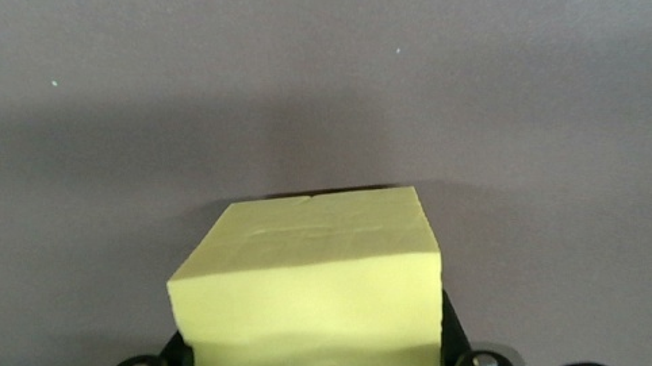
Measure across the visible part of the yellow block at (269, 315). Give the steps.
Physical size: about 6.0 cm
Opposite edges: (175, 315), (440, 315)
Size in the image = 440 - 175 = 265 px
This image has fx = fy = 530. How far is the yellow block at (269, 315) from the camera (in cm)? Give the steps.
Depth = focal length * physical size / size in the image = 530 * 6.0 / 265 = 12.0 cm
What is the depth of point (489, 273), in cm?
19.5
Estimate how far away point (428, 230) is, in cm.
13.0
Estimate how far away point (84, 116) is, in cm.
18.8
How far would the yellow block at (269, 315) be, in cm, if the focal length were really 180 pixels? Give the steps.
Depth = focal length * physical size / size in the image = 180 * 6.0 / 265 = 4.1 cm
